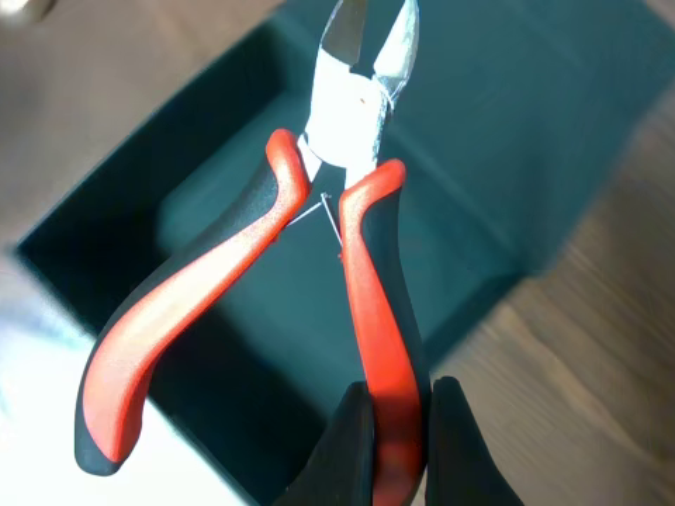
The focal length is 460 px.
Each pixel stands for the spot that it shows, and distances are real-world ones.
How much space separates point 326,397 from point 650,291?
0.24 meters

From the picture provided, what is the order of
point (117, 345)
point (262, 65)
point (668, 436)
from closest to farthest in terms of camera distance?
1. point (117, 345)
2. point (262, 65)
3. point (668, 436)

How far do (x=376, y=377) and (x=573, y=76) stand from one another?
32.4 cm

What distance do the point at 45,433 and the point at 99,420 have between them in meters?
0.26

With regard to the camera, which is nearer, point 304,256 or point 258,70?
point 258,70

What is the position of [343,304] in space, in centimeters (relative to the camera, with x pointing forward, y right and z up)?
(30.8, 0.5, -3.4)

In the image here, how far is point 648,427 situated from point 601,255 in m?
0.12

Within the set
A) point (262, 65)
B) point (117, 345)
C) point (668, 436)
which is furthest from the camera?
point (668, 436)

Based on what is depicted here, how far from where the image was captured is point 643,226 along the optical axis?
311mm

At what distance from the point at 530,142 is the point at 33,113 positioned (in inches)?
13.67

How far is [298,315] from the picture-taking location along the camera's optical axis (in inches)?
12.13

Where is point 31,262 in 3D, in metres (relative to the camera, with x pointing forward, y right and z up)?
(0.239, -0.152, -0.005)

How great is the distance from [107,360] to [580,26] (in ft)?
1.22

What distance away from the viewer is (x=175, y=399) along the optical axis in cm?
25.0

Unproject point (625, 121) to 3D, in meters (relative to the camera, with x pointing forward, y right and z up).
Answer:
(0.316, 0.210, 0.096)

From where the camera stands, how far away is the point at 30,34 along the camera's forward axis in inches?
13.05

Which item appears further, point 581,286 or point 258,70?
point 581,286

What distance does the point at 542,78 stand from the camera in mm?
321

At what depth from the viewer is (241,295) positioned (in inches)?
12.21

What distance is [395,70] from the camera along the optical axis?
0.09m

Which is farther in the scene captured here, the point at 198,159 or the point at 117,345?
the point at 198,159

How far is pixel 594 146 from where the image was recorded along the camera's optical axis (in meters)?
0.32

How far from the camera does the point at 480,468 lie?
6.2 cm
